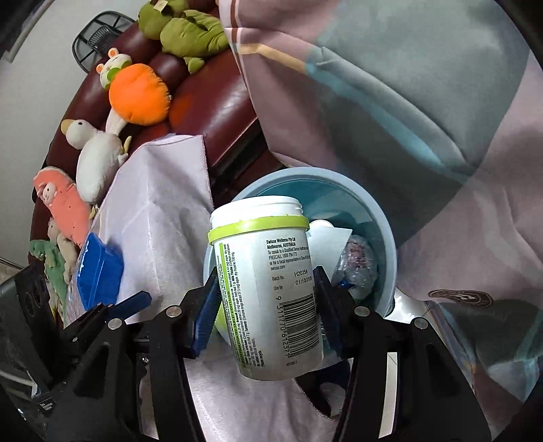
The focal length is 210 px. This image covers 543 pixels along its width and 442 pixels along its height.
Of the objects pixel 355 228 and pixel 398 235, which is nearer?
pixel 398 235

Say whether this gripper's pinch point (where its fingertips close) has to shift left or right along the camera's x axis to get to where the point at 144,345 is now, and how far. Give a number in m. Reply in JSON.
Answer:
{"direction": "left", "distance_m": 0.049}

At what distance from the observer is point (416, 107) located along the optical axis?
8.0cm

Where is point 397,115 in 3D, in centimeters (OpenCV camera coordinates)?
(7.6, -6.1, 9.5)

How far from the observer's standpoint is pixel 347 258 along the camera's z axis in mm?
287

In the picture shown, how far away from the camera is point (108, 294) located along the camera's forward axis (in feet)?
0.83

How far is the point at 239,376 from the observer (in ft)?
0.61

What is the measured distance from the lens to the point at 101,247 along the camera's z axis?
0.823 ft

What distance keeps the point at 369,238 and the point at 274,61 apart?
0.27 metres

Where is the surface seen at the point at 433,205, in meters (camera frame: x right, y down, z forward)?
(0.126, -0.010, 0.122)

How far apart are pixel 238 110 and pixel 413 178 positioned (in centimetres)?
44.0

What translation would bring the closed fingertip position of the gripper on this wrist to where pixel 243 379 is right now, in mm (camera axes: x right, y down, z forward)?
(-30, 146, 56)

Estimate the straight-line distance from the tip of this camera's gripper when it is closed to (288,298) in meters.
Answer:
0.05

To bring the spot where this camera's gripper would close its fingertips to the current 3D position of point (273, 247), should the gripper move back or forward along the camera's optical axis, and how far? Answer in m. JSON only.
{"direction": "back", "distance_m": 0.041}

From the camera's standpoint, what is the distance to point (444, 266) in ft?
0.40

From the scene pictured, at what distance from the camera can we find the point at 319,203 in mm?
301

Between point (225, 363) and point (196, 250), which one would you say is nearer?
point (225, 363)

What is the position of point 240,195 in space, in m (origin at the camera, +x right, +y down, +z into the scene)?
(-0.038, -0.031, 0.278)

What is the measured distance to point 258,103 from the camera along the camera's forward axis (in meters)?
0.27

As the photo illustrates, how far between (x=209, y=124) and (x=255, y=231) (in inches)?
18.15

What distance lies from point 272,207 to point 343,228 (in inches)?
10.03

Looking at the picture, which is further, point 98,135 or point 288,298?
point 98,135

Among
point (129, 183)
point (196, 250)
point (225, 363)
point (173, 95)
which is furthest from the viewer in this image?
point (173, 95)

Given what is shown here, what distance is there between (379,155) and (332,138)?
9.2cm

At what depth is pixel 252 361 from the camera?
7.8cm

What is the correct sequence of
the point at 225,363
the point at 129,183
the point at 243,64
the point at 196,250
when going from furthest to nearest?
the point at 129,183 → the point at 196,250 → the point at 243,64 → the point at 225,363

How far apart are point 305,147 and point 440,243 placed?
23.2cm
